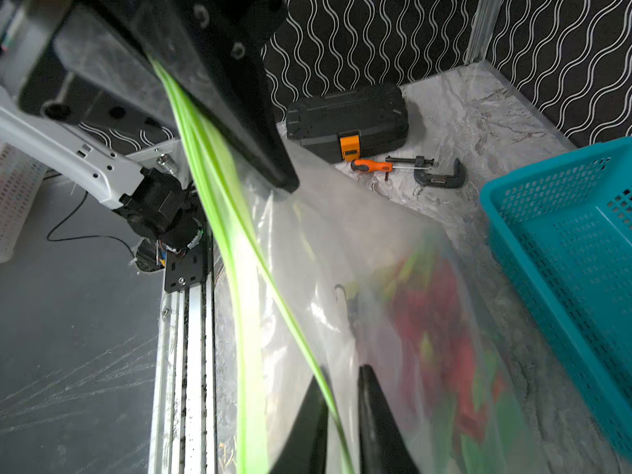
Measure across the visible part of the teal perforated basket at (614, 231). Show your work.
True size ≈ 35.8 cm
Opposite edges: (608, 142), (608, 437)
Apparent size = 437 - 142 = 295 px
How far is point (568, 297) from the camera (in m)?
0.39
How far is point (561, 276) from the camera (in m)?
0.40
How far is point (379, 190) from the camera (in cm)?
52.1
